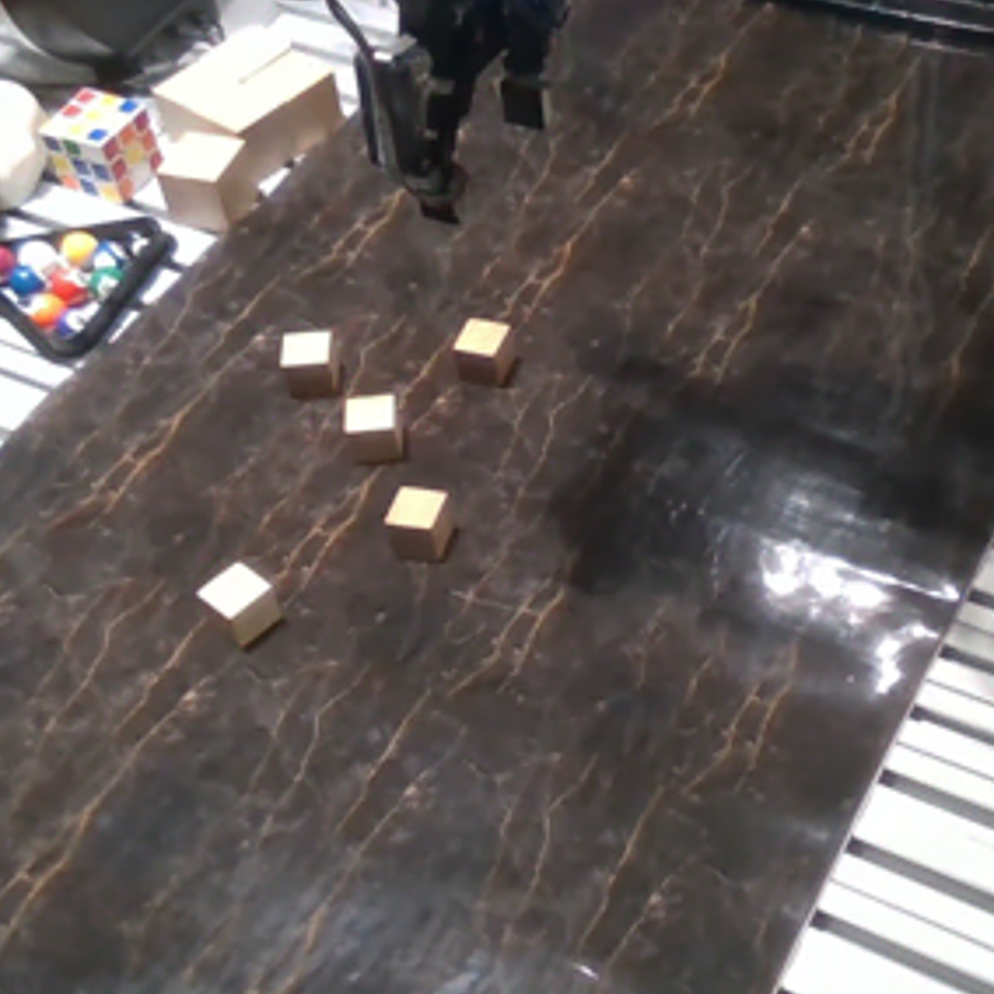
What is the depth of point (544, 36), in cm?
82.6
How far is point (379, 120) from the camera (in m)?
0.744
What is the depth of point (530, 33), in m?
0.803
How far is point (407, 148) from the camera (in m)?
0.747
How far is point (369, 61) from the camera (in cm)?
72.6
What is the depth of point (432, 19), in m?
0.736
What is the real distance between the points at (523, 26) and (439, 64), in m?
0.062
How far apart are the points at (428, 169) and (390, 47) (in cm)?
6.6
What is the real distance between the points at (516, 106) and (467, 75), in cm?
9.6
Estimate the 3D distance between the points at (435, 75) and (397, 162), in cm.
4.8
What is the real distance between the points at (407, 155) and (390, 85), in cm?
3.5
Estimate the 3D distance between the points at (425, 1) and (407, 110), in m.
0.049
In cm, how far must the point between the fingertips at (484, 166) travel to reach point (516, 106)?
4.4
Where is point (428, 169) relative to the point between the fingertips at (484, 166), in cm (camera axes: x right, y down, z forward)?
-1.9, 1.4, -6.0
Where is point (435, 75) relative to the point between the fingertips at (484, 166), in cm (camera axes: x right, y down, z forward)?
-1.4, -2.9, -7.1
